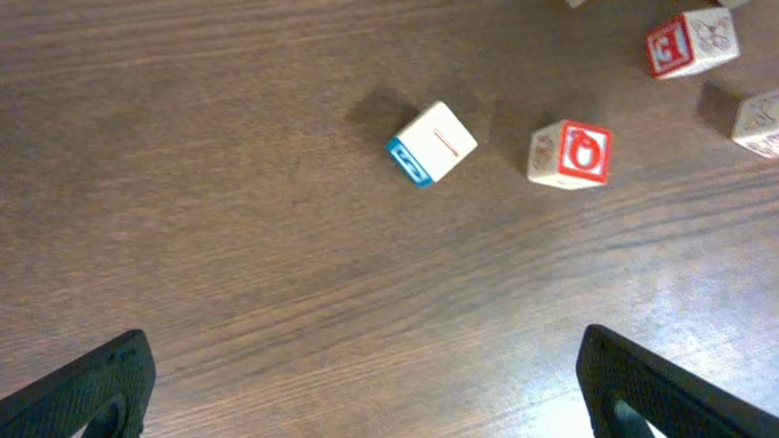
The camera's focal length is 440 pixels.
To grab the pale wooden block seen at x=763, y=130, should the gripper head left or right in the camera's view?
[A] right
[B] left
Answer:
[A]
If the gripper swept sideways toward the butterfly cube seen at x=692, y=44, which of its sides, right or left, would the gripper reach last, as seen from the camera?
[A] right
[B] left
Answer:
[A]
